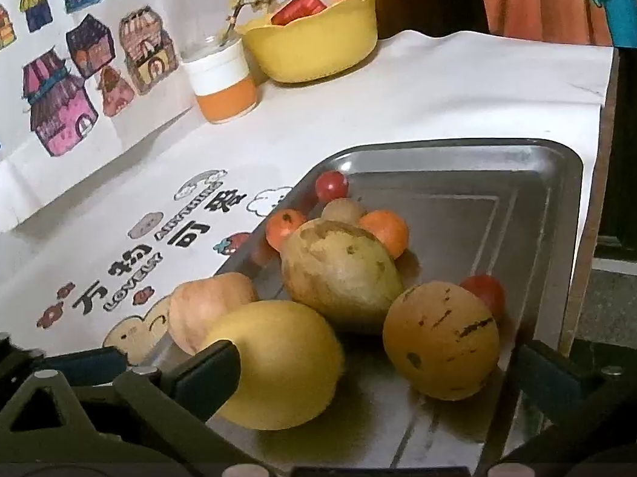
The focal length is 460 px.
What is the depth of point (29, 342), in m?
0.28
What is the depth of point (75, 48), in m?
0.38
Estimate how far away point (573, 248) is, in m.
0.21
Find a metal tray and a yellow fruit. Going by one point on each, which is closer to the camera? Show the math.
Metal tray: pixel (483, 205), depth ≈ 28.1 cm
Yellow fruit: pixel (439, 331), depth ≈ 15.9 cm
Comparison: 15.9 < 28.1
Closer: yellow fruit
